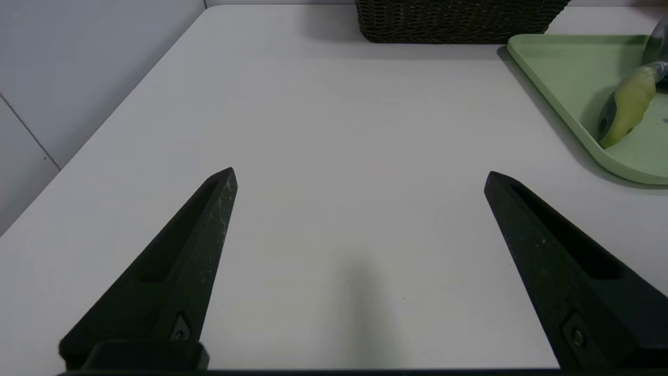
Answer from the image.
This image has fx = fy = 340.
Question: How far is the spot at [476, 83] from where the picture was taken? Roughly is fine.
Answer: 36 cm

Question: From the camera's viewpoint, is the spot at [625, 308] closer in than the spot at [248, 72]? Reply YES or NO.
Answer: YES

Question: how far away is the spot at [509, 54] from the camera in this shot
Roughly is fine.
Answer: 41 cm

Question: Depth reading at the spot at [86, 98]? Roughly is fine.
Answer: 30 cm

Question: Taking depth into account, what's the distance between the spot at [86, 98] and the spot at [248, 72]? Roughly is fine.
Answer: 16 cm

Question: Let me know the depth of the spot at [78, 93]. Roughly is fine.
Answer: 29 cm

